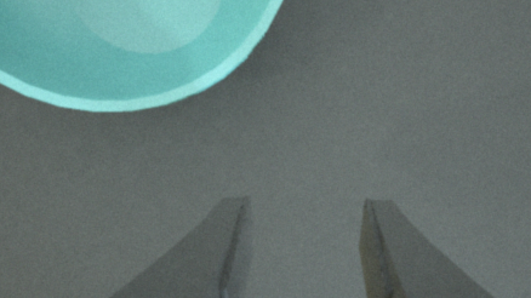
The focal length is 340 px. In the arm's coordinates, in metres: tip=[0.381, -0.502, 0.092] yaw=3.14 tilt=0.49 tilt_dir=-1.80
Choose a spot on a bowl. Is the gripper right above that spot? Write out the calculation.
Bowl: pixel (131, 13)
Spot straight below the gripper: (293, 195)
Error right in the picture ≈ -0.060 m
Error up in the picture ≈ 0.069 m
Picture right, in the arm's axes = (cos(yaw), sin(yaw)) = (cos(3.14), sin(3.14)) = (-1.000, 0.002)
Picture up, in the arm's axes = (-sin(yaw), cos(yaw)) = (-0.002, -1.000)
Move = error right × picture right + error up × picture up = -0.060 × (-1.000, 0.002) + 0.069 × (-0.002, -1.000) = (0.060, -0.069) m
Goal = tip + move = (0.381, -0.502) + (0.060, -0.069) = (0.441, -0.571) m
Length of the move = √(0.060² + (-0.069)²) = 0.091 m
Lined up (within 0.02 m)? 0.091 ≥ 0.02, so no
